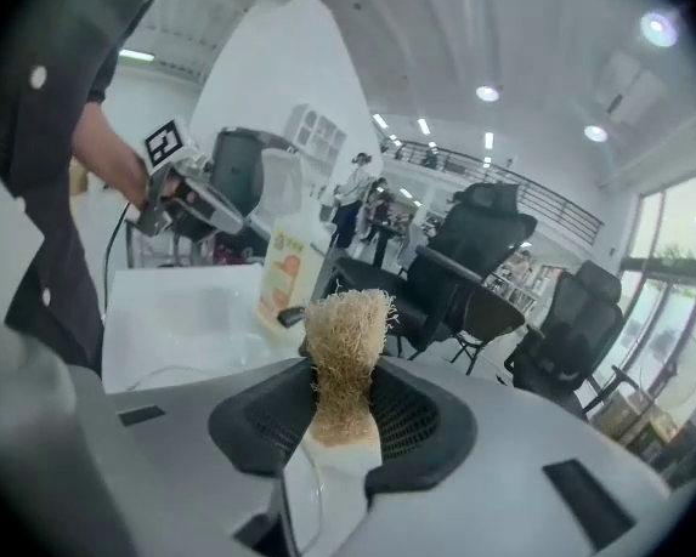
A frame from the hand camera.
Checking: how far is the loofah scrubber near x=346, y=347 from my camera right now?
~8.9 cm
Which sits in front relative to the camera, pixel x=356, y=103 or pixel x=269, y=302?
Pixel x=269, y=302
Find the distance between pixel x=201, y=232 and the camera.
~22.4 cm
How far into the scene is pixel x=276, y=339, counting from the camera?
~38.0 cm
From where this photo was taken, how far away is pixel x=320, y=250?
~29.8 cm
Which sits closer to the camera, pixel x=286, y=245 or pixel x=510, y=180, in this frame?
Pixel x=286, y=245
